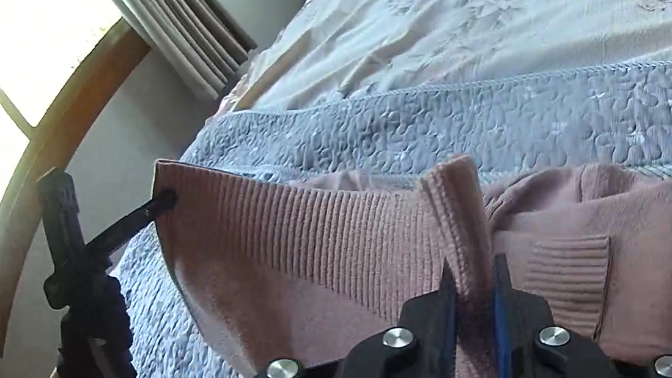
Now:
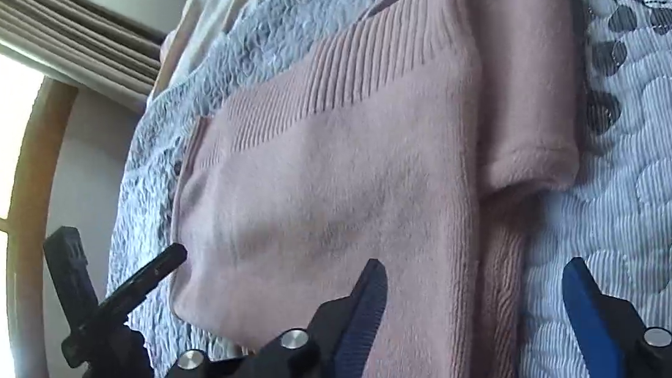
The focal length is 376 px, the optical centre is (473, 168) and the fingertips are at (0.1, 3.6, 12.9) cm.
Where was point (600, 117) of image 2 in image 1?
out of view
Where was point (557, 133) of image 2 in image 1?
[662, 338]
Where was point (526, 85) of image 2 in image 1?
[649, 302]
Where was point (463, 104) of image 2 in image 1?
[601, 303]
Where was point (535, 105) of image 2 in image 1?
[652, 318]
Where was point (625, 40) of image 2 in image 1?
out of view
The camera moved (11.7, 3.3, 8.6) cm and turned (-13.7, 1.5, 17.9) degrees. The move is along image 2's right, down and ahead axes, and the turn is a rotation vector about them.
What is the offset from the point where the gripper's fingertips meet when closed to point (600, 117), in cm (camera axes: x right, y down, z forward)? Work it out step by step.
Same point in image 1: out of view, so can't triangulate
Depth by eye: about 15.8 cm
Right of the camera: about 5.6 cm
Down from the camera: about -2.3 cm
From the fingertips = (right, down, depth) - fingertips = (5.6, -2.3, 15.8) - (0.1, 3.6, 12.9) = (5.5, -5.9, 2.9) cm
Between the fingers? no
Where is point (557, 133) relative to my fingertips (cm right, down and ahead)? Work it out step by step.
Same point in image 1: (662, 338)
Lens distortion: too large to triangulate
Depth by eye: about 14.7 cm
Right of the camera = (x - centre x) * depth / focal length = (557 - 473) * 14.7 / 376 = 3.3 cm
Down from the camera = (y - centre y) * depth / focal length = (133 - 168) * 14.7 / 376 = -1.4 cm
From the fingertips = (right, down, depth) - fingertips = (3.3, -1.4, 14.7) - (0.1, 3.6, 12.9) = (3.2, -5.0, 1.8) cm
Between the fingers? no
